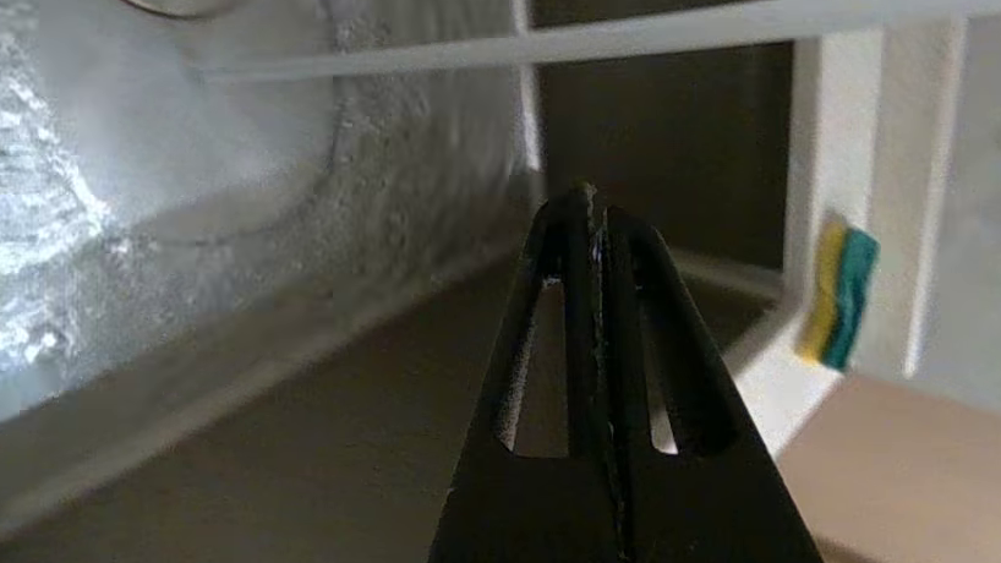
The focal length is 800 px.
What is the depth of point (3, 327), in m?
0.399
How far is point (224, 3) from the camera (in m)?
0.451
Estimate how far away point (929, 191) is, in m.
0.562
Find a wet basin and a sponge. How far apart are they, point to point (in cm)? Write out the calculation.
Wet basin: at (94, 123), depth ≈ 41.4 cm
Sponge: at (838, 296), depth ≈ 52.7 cm
Difference in the image plane ≈ 44.5 cm
Depth difference = 52.7 - 41.4 = 11.3 cm
Total distance = √(difference in the image plane² + depth difference²) = √(44.5² + 11.3²) = 45.9 cm
